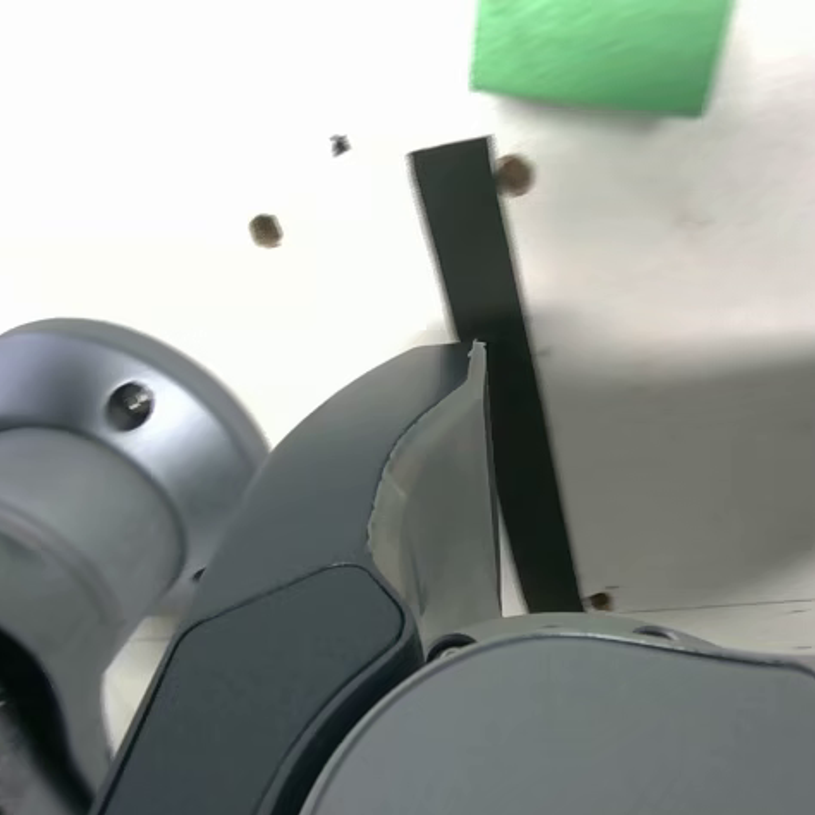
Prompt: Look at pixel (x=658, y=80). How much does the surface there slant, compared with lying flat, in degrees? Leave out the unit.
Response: 1

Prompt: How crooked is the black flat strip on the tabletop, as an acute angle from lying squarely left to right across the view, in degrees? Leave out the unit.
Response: 74

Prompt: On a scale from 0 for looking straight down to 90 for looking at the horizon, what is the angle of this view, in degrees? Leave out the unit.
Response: 31

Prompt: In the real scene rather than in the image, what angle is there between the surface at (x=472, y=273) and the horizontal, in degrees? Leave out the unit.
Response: 0

